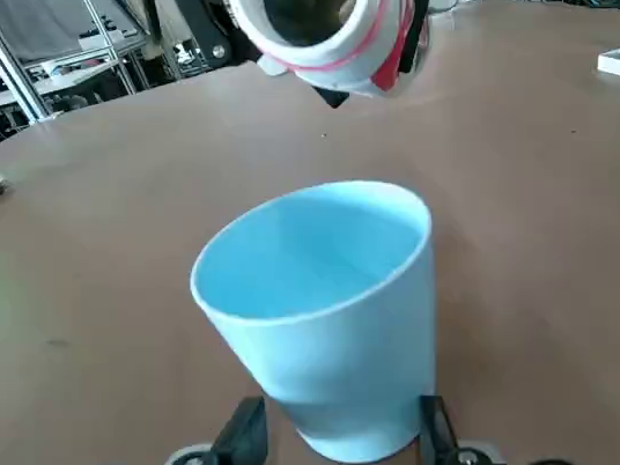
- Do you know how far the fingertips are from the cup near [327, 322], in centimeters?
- Around 5.9 centimeters to the cup near [327, 322].
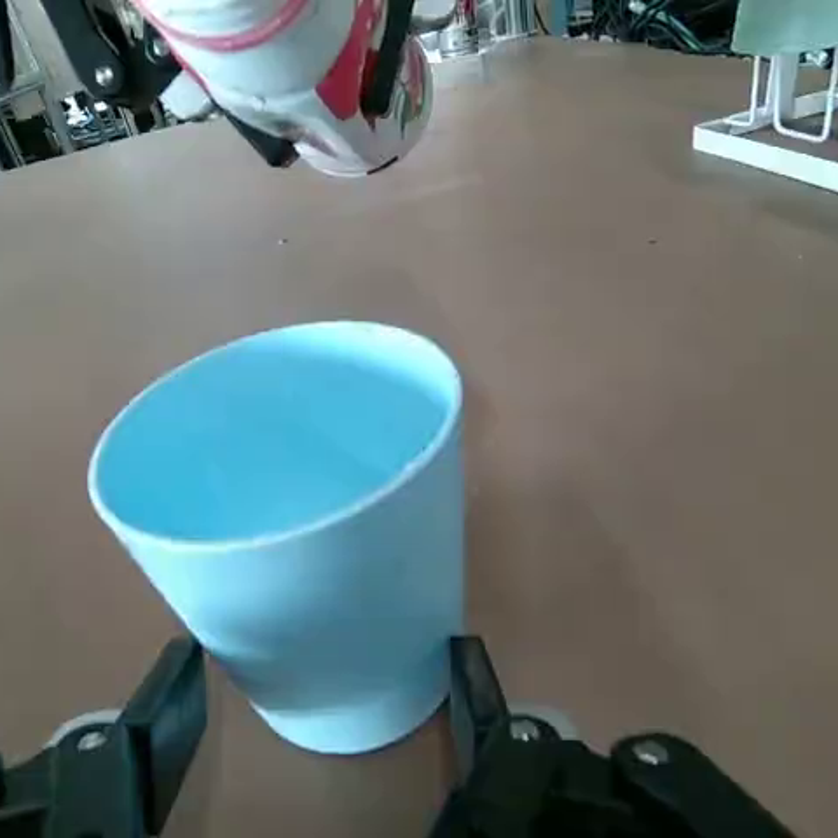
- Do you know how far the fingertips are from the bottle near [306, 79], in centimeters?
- Around 15.6 centimeters to the bottle near [306, 79].
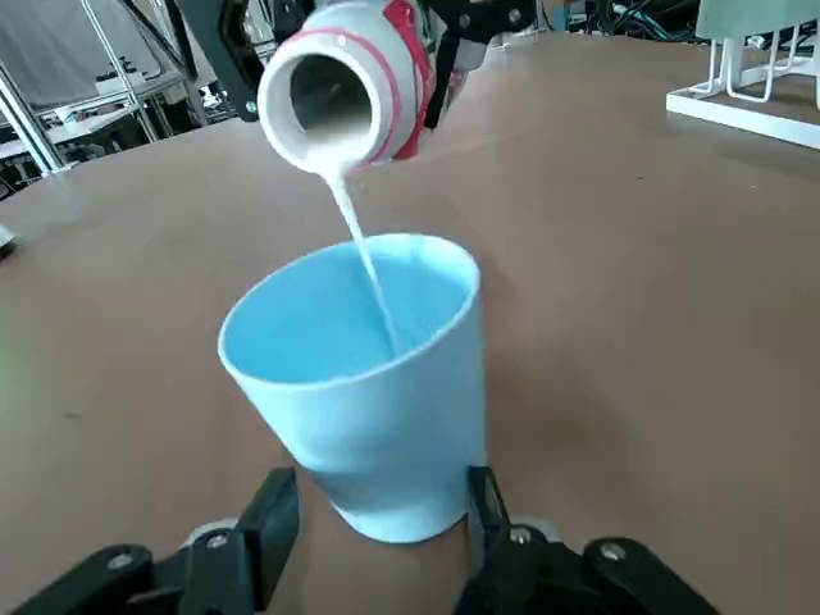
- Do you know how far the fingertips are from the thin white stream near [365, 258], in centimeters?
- Around 7.2 centimeters to the thin white stream near [365, 258].
